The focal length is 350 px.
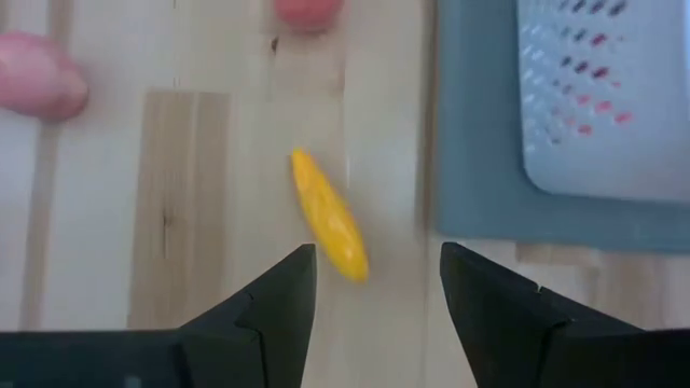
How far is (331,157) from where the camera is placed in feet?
0.530

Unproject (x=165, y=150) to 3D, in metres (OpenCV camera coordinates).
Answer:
(-0.081, -0.020, 0.155)

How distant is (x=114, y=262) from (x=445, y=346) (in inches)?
6.06

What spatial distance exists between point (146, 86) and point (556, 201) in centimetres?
19.6

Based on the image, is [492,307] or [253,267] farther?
[253,267]

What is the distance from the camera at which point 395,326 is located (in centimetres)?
16.1

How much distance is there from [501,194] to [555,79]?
0.052 meters

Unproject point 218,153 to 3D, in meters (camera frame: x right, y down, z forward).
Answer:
(-0.058, -0.019, 0.157)

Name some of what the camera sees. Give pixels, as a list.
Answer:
- white tupperware (615, 102)

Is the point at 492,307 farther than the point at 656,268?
No

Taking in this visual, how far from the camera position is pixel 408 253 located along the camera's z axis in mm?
163

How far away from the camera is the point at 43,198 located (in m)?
0.150

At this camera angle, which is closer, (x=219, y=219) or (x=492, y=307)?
(x=492, y=307)

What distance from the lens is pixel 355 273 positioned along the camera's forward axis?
0.490ft

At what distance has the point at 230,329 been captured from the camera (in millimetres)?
57

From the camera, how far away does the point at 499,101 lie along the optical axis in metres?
0.161

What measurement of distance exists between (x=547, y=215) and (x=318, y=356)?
124 millimetres

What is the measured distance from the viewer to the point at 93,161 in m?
0.152
